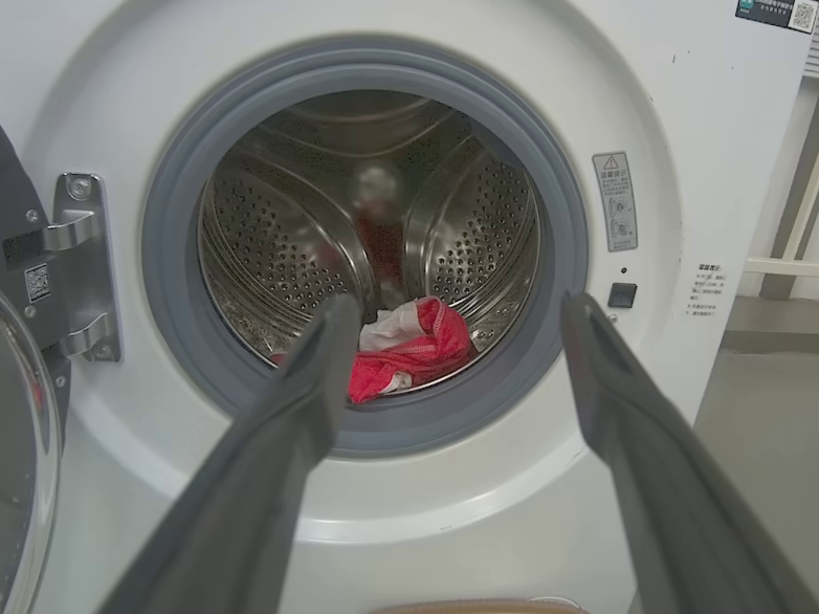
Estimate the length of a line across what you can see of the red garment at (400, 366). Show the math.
Physical size ≈ 13.5 cm
Endpoints: (361, 402), (459, 315)
Size in pixels = √((459 - 361)² + (402 - 315)²) = 131 px
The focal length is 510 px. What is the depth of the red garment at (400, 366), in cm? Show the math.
Depth = focal length · physical size / size in pixels = 510 · 13.5 / 131 = 52.6 cm
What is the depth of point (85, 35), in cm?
32.0
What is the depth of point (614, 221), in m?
0.427
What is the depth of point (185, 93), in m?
0.356
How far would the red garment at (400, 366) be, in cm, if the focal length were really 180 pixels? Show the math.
Depth = focal length · physical size / size in pixels = 180 · 13.5 / 131 = 18.5 cm
